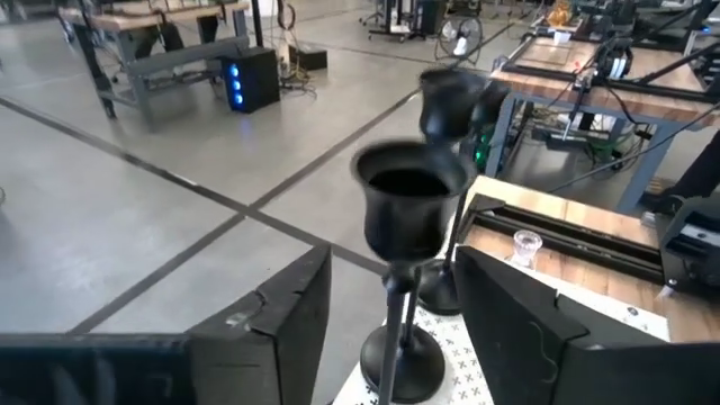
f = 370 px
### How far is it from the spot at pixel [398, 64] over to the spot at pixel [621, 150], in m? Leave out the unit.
3.030

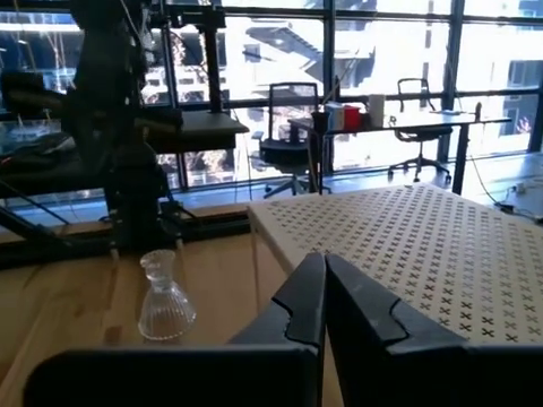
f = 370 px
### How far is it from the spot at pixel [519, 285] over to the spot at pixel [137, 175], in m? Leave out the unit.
0.563

